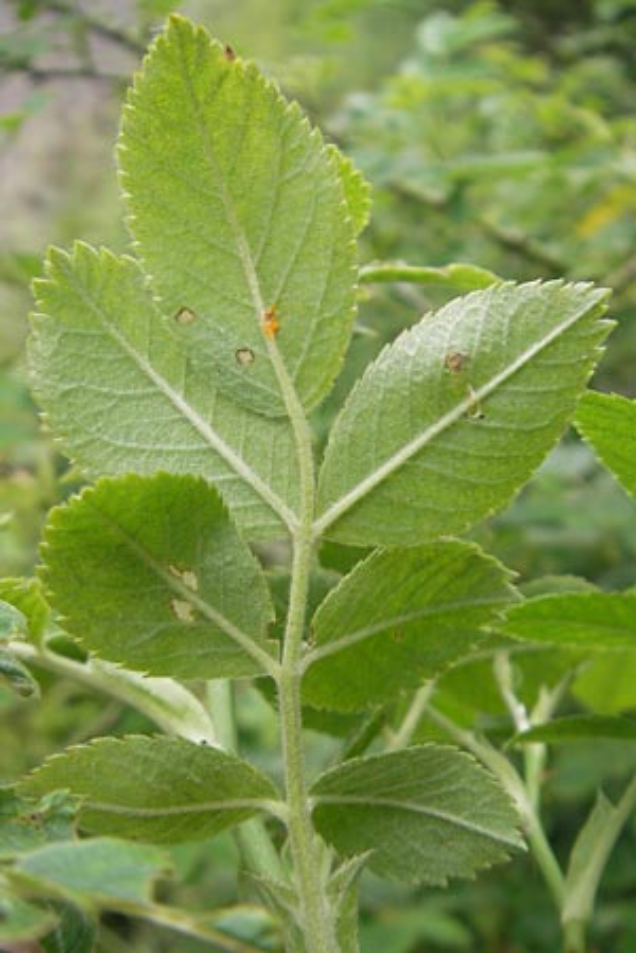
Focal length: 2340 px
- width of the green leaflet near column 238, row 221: 1.9 centimetres
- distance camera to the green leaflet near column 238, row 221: 20.4 centimetres
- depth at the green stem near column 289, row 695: 20.0 centimetres
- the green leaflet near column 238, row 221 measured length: 3.6 centimetres
